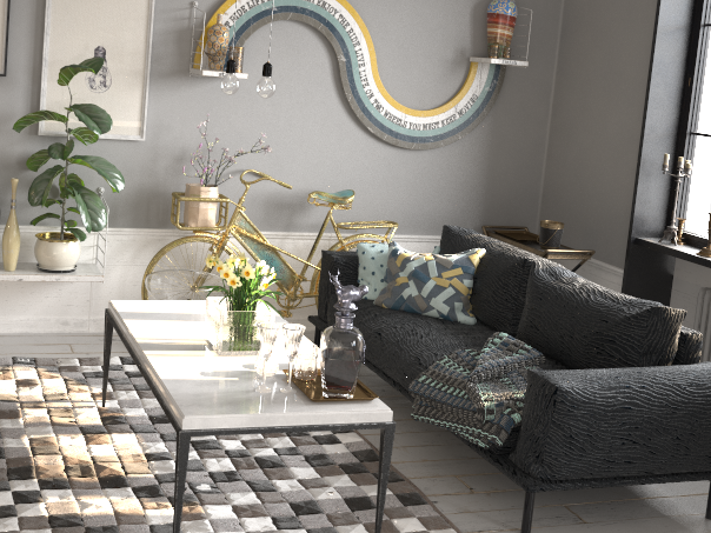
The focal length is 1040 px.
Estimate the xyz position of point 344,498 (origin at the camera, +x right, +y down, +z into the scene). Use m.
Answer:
(-0.05, 0.86, 3.99)

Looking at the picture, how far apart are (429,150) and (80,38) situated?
86.8 inches

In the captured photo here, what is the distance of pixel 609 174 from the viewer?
6101mm

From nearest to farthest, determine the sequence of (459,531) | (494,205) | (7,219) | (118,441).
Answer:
(459,531), (118,441), (7,219), (494,205)

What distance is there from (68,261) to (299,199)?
143cm

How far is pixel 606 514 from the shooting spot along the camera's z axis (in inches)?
163

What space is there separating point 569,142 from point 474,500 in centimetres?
297

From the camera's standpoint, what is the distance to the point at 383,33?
609cm

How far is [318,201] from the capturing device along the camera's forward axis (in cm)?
617

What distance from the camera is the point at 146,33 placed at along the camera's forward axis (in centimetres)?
554

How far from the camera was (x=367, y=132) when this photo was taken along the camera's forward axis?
20.3ft

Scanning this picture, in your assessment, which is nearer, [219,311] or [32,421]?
[219,311]

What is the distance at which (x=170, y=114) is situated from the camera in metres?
5.71

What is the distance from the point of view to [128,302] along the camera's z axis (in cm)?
450

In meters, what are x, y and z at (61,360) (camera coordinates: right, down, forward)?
(-1.47, 0.47, 5.20)

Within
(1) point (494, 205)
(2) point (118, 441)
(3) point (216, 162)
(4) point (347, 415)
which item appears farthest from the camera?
(1) point (494, 205)

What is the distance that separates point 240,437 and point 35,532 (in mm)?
1192

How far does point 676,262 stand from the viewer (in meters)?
6.02

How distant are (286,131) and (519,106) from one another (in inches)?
60.9

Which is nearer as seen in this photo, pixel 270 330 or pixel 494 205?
pixel 270 330

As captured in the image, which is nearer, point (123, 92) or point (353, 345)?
point (353, 345)

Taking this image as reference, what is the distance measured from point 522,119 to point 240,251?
198 centimetres

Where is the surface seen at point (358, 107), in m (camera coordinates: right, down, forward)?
(0.02, -0.94, 6.10)
